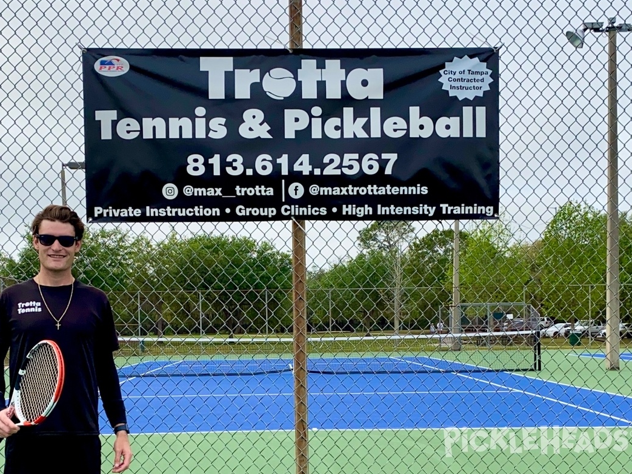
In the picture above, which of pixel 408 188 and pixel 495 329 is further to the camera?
pixel 495 329

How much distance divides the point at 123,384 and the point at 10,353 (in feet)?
39.3

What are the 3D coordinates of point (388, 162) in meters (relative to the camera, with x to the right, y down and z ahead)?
(0.37, -0.39, 3.65)

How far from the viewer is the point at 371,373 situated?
14.6 m

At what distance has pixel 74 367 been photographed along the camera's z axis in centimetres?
282

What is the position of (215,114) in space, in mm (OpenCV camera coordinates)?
(-517, -631, 3597)

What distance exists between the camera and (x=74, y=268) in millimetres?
5289

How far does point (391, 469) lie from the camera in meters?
6.34

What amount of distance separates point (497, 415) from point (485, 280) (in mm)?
11492

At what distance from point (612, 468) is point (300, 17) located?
15.7 feet

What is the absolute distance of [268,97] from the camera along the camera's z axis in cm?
363

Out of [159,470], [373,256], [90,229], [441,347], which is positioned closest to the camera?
[90,229]

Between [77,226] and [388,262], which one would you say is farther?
[388,262]

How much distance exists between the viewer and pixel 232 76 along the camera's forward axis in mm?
3622

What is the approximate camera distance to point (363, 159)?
143 inches

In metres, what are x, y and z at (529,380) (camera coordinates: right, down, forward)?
(4.23, 2.86, 14.07)

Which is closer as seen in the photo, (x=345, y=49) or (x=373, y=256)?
(x=345, y=49)

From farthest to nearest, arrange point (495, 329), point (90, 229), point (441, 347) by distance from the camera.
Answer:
1. point (495, 329)
2. point (441, 347)
3. point (90, 229)

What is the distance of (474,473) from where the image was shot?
612cm

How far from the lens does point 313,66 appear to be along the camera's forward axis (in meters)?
3.65

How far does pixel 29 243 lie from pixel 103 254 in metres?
0.62

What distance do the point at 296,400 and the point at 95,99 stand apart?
6.10 ft

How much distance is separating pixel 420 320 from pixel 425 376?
11.5 ft
